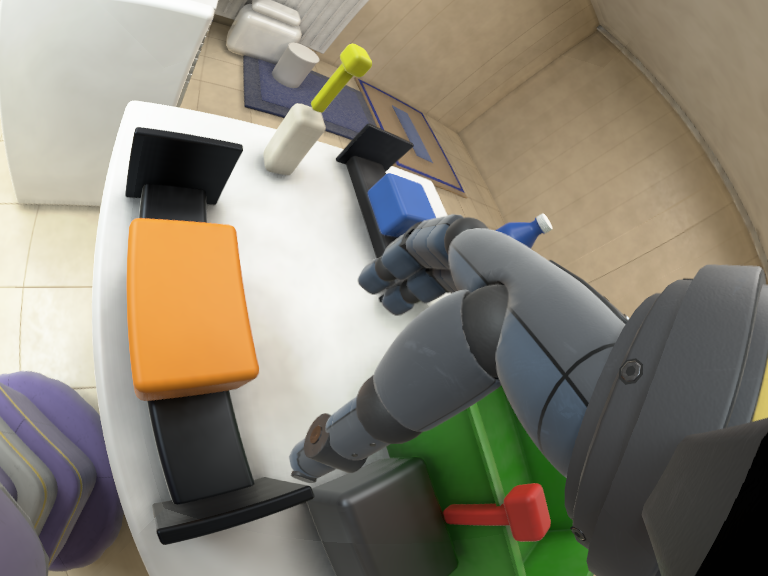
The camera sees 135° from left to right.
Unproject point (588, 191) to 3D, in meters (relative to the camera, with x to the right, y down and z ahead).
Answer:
(2.316, -1.093, 3.080)

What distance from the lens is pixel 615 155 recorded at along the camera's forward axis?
2799 millimetres

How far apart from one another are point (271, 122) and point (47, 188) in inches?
54.69

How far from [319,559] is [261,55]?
274.5 cm

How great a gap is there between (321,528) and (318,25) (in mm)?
2993

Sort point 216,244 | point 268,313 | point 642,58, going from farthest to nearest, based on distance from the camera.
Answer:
point 642,58, point 268,313, point 216,244

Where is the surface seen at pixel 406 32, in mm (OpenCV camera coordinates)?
(224, -2542, 2546)

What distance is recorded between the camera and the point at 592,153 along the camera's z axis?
299.5 centimetres

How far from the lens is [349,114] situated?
2.383 m

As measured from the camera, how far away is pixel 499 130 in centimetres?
384.1

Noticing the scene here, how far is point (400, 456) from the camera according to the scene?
0.361 metres

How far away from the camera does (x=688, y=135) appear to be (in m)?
2.122

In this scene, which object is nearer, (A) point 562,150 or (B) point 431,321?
(B) point 431,321

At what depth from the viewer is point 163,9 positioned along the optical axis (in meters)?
0.437

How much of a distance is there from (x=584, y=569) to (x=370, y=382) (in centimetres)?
61.1

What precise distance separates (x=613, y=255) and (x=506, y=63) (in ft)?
8.569

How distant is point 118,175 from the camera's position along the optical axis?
28.0 cm

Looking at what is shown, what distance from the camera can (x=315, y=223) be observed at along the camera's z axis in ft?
1.538

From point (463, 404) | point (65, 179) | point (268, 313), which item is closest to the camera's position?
point (463, 404)

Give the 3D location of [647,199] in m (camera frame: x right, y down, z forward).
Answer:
(2.807, -0.943, 2.588)

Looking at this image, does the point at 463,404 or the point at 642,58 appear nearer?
the point at 463,404

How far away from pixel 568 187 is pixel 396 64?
2377 mm

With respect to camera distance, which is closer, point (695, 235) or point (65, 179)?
point (65, 179)
